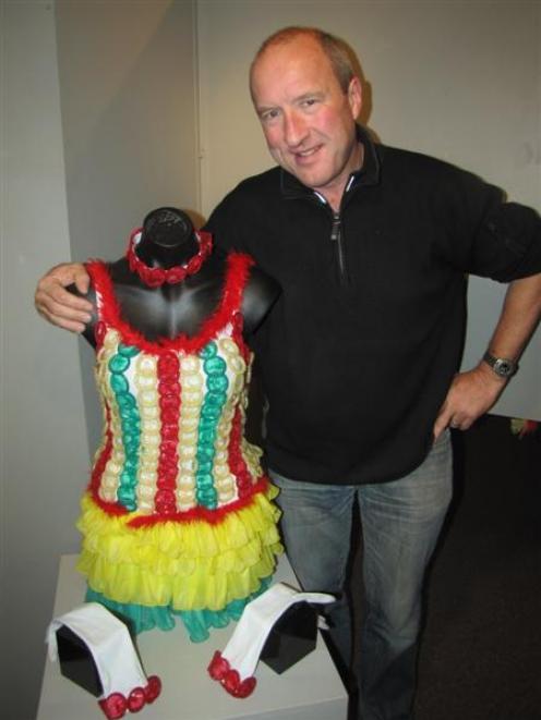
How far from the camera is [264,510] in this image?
3.24 ft

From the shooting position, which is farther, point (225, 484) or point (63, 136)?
point (63, 136)

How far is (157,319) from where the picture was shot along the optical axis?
931 mm

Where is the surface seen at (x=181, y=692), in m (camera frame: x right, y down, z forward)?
(-0.15, 0.55, 0.90)

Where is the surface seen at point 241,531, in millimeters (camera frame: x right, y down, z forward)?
(-49, 292, 926)

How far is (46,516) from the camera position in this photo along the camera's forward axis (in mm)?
1402

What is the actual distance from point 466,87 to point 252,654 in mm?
1738

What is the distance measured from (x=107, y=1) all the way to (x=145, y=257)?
0.83 m

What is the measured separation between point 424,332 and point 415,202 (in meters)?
0.27

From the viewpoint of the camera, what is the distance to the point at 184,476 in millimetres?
926

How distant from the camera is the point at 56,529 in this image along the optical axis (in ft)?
4.66

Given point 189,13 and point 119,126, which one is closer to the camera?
point 119,126

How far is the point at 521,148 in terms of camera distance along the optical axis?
1.77m

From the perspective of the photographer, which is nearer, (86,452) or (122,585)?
(122,585)

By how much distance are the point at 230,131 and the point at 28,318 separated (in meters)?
1.12

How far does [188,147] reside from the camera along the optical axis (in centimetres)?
194

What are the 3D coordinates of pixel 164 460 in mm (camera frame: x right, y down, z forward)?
(-180, 170, 922)

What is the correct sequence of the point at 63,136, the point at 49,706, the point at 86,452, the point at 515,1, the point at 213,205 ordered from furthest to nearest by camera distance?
1. the point at 213,205
2. the point at 515,1
3. the point at 86,452
4. the point at 63,136
5. the point at 49,706

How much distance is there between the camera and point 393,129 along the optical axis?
184cm

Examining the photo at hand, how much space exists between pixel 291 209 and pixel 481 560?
1928mm

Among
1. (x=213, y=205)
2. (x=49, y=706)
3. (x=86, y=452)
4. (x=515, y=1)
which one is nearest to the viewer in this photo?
(x=49, y=706)

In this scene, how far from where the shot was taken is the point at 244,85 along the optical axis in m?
1.90

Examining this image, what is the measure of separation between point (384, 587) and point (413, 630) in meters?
0.14
